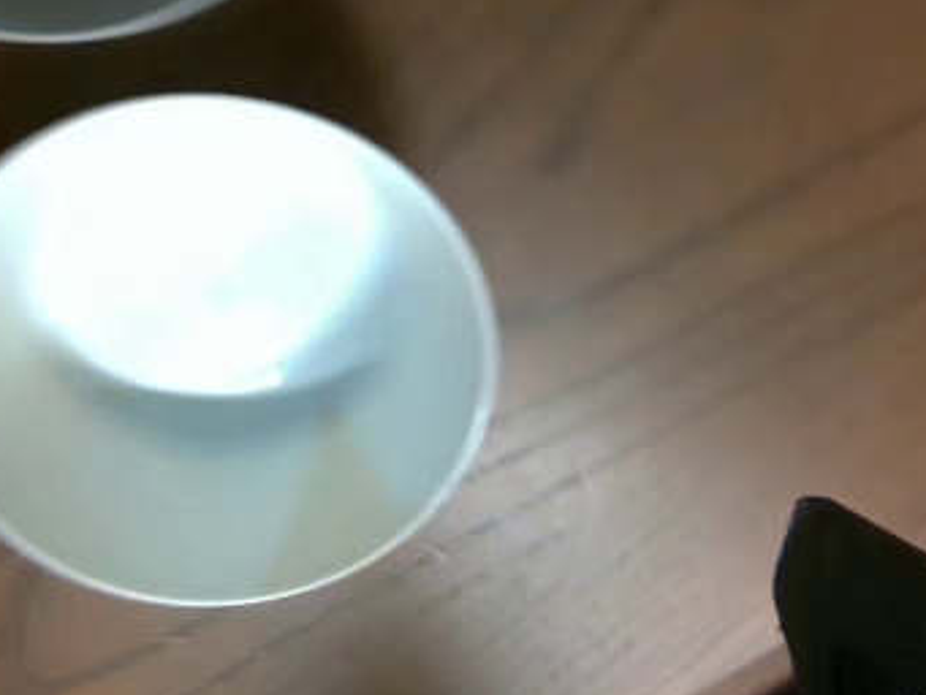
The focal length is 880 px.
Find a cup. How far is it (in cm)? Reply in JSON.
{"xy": [199, 351], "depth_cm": 22.9}
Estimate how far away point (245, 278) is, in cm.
22.2
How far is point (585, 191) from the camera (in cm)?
22.6
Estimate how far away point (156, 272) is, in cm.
22.0
